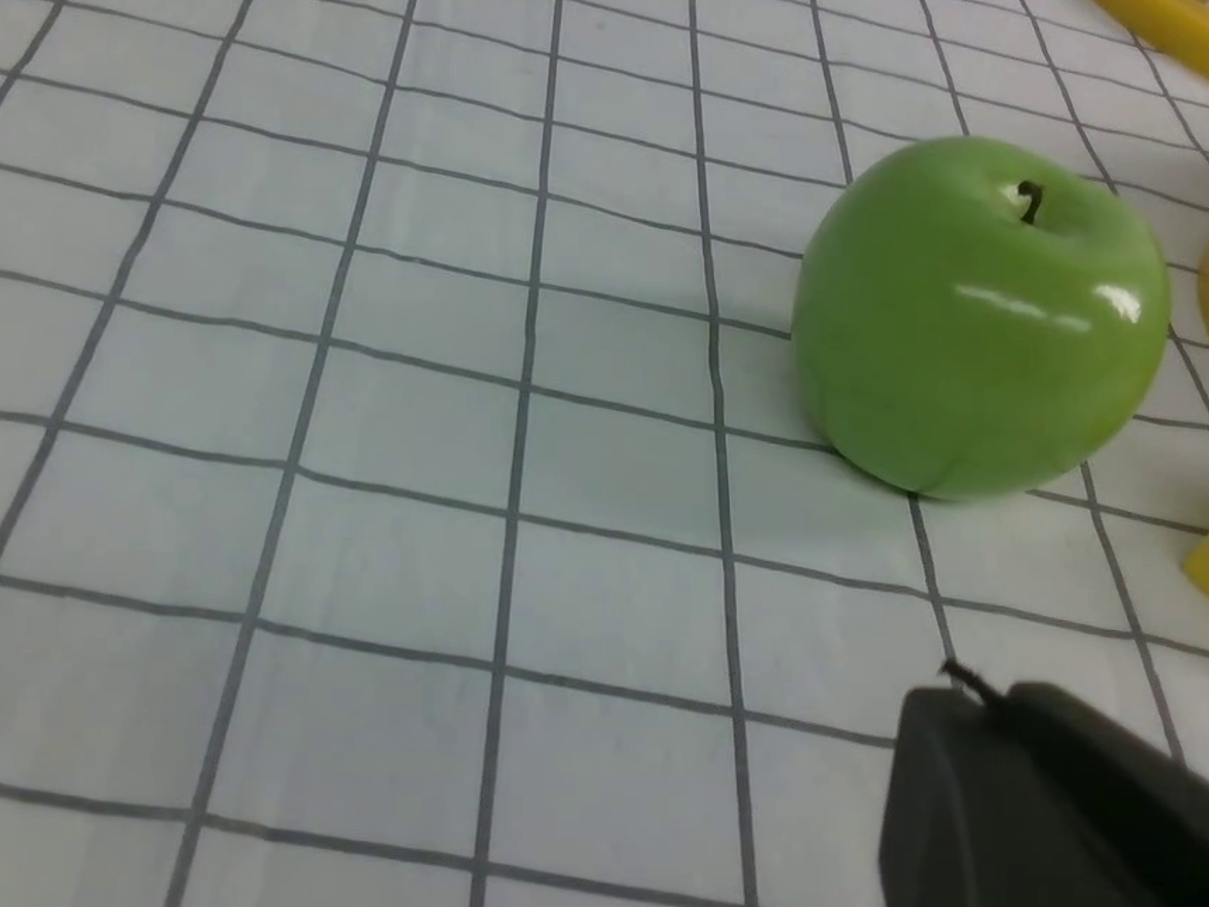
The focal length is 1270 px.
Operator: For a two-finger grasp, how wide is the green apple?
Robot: approximately 3.1 inches
